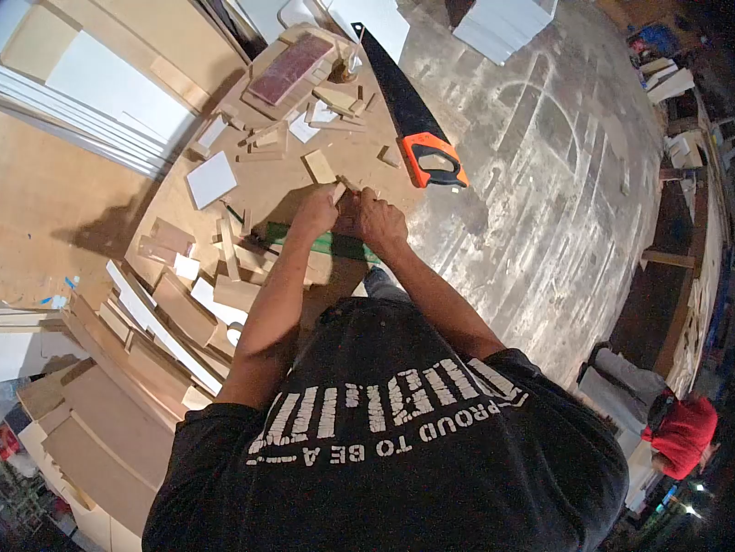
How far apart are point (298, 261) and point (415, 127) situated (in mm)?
423

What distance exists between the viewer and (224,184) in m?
0.513

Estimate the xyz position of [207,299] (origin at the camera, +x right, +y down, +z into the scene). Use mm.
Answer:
(-350, 54, 549)

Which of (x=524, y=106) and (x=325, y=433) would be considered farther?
(x=524, y=106)

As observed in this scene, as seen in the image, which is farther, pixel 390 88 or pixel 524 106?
pixel 524 106

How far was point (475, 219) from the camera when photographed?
151.8 centimetres

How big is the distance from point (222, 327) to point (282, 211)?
29.5 cm

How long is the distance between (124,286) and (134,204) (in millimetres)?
621

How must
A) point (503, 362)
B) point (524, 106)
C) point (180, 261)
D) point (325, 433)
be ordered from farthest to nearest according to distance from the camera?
point (524, 106)
point (180, 261)
point (503, 362)
point (325, 433)

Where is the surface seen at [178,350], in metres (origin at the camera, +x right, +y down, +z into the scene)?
(-0.436, 0.180, 0.536)

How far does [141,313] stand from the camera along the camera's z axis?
1.717 feet

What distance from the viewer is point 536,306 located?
1.682m

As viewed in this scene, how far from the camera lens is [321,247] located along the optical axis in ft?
1.985

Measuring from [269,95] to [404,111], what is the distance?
0.315 m

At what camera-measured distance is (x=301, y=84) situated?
0.521 metres

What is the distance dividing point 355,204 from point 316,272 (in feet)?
0.546

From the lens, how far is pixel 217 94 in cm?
88.9

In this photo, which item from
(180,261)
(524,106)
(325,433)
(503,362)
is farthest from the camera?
(524,106)

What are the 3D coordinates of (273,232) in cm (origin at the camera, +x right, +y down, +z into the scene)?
(-20.2, -9.4, 58.1)

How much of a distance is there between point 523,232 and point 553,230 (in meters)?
0.301

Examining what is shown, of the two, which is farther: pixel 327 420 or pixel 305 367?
pixel 305 367

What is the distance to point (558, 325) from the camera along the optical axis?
1.759 m

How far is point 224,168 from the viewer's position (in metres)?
0.507
